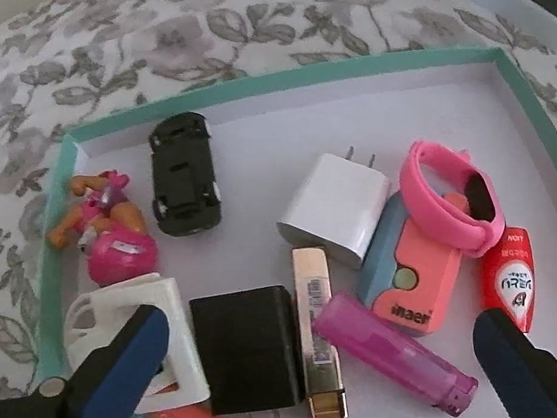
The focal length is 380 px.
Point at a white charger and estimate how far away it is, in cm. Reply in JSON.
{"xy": [339, 211], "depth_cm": 16.9}
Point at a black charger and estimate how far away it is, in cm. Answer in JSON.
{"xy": [249, 358], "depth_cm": 14.0}
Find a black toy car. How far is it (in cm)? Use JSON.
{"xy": [184, 175], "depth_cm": 18.3}
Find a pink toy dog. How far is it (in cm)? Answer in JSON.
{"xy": [112, 236], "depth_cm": 15.7}
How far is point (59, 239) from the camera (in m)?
0.164
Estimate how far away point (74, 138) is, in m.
0.207
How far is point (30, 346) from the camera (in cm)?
17.1
